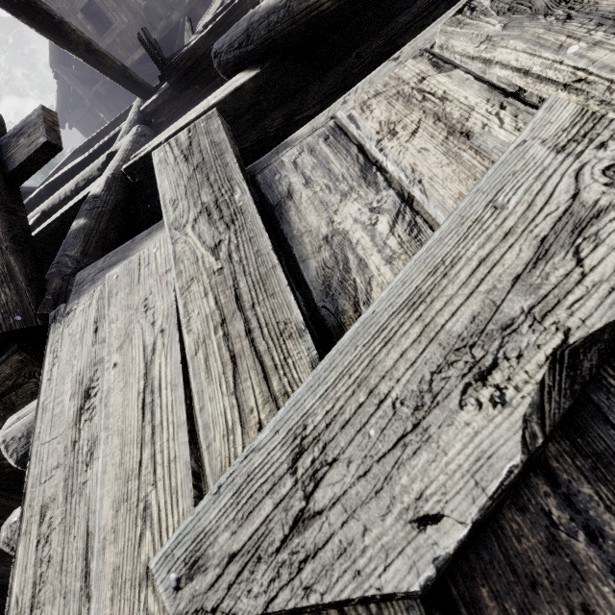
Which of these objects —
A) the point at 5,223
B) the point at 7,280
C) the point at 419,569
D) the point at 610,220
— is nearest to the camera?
the point at 419,569

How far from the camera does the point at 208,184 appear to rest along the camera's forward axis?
1.54m

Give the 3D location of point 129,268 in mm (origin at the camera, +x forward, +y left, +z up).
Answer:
(1668, 967, 211)

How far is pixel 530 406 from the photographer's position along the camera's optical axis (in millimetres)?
611

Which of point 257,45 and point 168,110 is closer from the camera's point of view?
point 257,45

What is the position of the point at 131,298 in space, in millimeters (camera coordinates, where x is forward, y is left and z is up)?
(1546, 886, 46)

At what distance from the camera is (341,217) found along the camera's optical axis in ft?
3.95

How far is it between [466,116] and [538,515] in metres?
1.26

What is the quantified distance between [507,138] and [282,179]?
91 centimetres

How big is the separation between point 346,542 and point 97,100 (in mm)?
21701

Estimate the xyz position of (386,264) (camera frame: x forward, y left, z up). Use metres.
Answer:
(1.03, -0.27, 0.14)

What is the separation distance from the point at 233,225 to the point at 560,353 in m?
1.18

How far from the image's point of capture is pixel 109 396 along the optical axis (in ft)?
4.39

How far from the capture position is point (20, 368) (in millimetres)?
1966

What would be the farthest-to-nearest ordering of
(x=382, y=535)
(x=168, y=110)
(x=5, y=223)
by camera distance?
1. (x=168, y=110)
2. (x=5, y=223)
3. (x=382, y=535)

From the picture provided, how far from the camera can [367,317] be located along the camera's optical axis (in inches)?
34.9

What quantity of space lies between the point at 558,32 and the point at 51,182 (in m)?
8.95

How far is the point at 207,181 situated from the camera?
61.1 inches

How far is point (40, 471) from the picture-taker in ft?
4.43

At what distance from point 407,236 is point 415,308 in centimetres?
33

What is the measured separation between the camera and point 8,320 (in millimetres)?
1851

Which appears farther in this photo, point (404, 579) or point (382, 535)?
point (382, 535)

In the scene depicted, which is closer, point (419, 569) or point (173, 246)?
point (419, 569)
